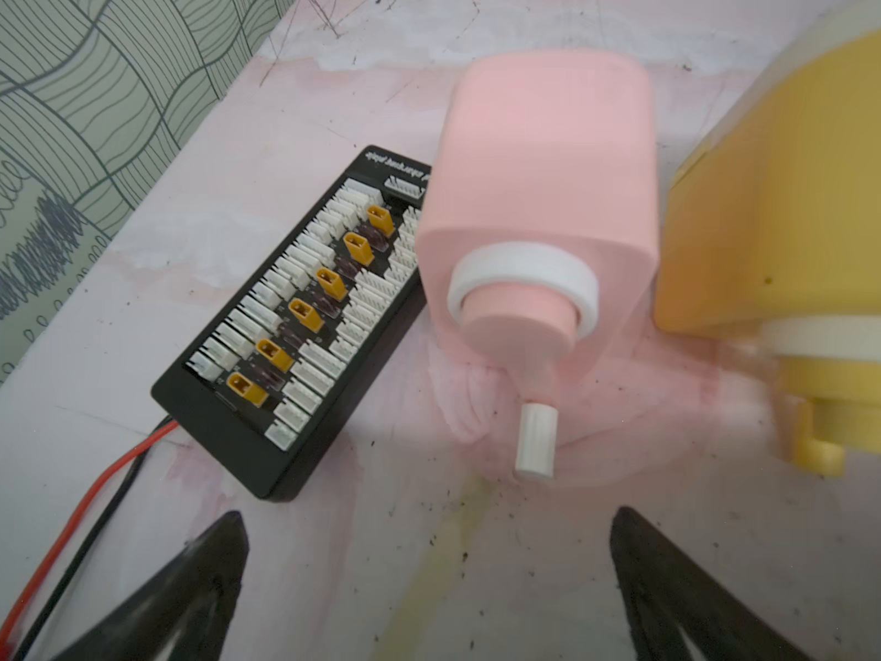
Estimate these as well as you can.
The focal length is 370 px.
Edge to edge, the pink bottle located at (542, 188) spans 5.1 cm.
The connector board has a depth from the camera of 14.7 cm.
